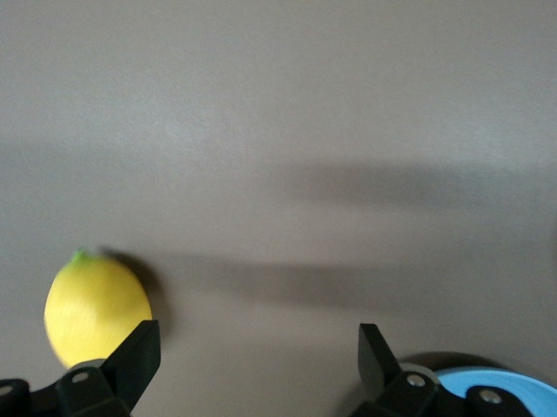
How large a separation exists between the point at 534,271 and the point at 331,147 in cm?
18.5

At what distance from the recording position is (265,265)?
26.4 centimetres

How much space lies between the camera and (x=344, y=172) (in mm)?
250

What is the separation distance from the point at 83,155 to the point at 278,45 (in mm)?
166

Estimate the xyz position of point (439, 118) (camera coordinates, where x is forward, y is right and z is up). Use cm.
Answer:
(24.2, 11.4, 6.8)

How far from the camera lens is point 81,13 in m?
0.237

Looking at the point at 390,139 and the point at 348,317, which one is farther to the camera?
the point at 348,317

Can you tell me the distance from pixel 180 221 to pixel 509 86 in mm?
259

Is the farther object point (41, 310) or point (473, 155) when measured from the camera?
point (41, 310)

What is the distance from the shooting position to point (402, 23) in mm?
232

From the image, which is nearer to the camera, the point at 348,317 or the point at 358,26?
the point at 358,26

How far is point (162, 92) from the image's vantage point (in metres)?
0.244

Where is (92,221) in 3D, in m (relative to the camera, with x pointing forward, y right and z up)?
(0.262, -0.147, -0.008)

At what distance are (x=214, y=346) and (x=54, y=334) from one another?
0.416 ft

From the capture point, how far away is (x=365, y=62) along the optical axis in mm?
237

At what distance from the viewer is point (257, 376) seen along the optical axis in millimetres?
280

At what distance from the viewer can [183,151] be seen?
0.251 m

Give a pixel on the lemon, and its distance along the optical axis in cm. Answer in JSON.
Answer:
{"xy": [97, 306], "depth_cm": 18.5}
